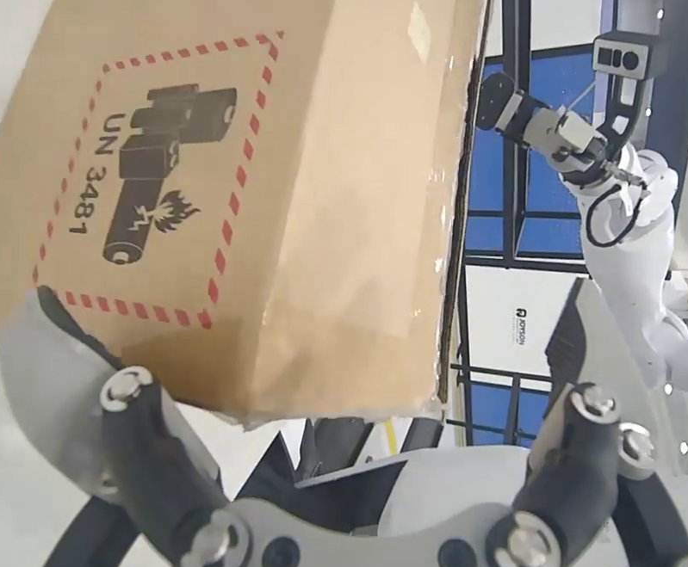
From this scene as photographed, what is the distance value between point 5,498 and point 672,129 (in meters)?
1.100

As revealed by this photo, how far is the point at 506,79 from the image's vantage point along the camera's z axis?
0.408 meters

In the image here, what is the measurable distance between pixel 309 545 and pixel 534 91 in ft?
10.166

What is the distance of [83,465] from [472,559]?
69mm

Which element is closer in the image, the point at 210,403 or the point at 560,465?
the point at 560,465

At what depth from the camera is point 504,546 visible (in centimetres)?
5.5

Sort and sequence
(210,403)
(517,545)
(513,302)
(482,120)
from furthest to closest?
(513,302), (482,120), (210,403), (517,545)

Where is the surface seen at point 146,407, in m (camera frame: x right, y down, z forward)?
(-0.035, 0.022, 0.076)

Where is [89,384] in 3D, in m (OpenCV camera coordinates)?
(-0.048, 0.019, 0.080)

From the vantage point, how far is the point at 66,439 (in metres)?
0.078

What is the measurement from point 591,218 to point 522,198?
0.818m

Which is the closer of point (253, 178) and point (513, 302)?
point (253, 178)

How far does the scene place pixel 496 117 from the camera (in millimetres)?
423

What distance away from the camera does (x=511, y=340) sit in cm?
371.0

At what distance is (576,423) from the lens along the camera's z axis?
7.5 centimetres

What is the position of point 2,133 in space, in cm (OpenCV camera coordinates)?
(-15.1, -6.6, 18.1)

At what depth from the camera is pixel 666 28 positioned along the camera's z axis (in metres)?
0.822

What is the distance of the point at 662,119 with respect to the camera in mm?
831

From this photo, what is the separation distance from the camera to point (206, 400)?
0.121 metres

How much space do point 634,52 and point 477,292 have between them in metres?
3.387

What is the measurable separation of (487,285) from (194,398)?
11.921ft

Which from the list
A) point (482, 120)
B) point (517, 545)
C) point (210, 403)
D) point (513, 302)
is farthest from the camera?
point (513, 302)

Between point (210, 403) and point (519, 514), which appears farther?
point (210, 403)
